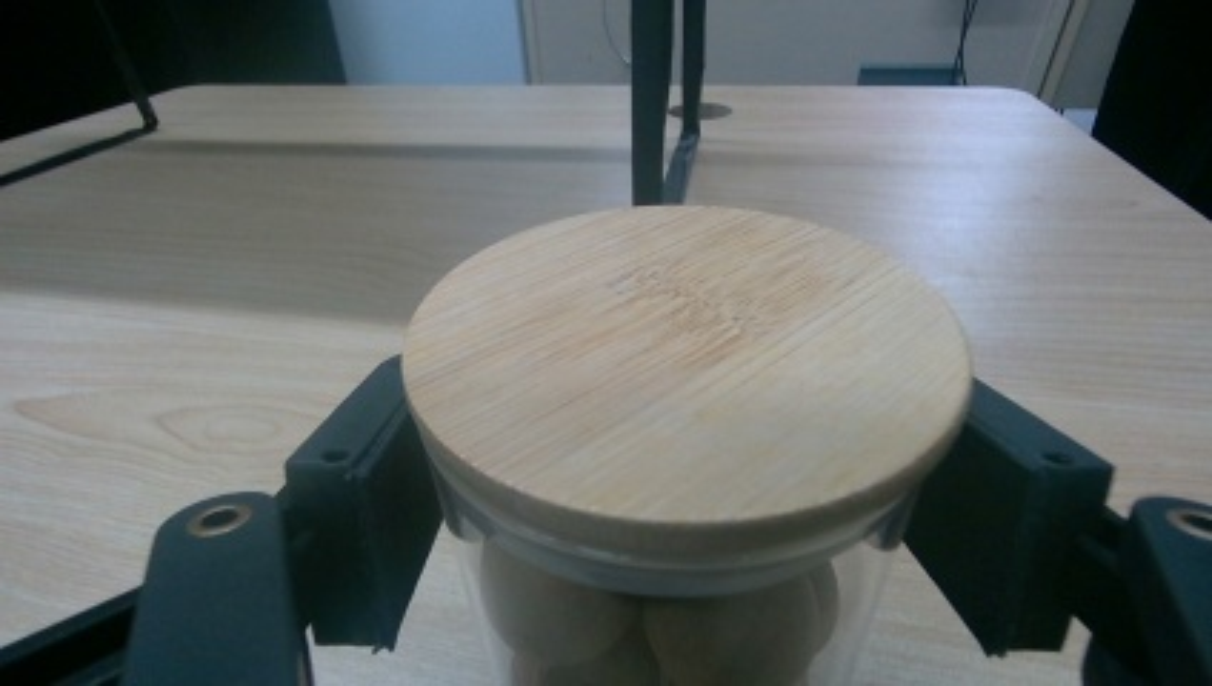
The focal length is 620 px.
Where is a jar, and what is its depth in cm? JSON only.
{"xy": [687, 367], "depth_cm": 6.6}
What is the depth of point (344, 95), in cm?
61.1
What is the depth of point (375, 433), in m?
0.072
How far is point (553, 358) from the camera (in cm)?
6.8
